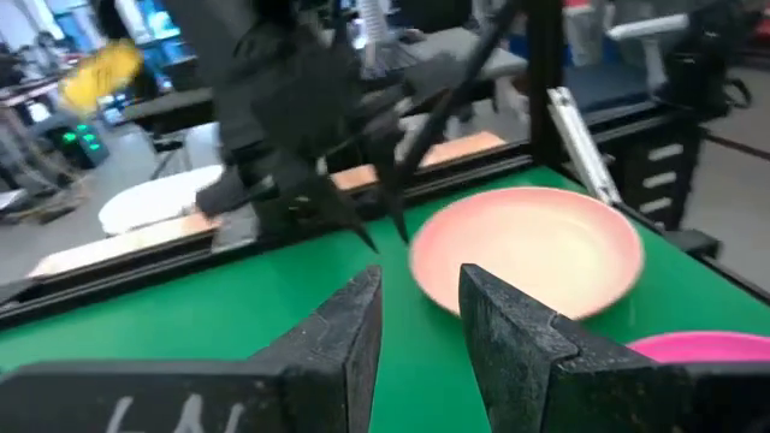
Can you tell how far the light pink plate near (557, 244) is from the camera? Answer: 15.1 in
If I wanted my jaws lined up with the light pink plate near (557, 244), how far would I slide sideways? Answer: Right: 6.2 in
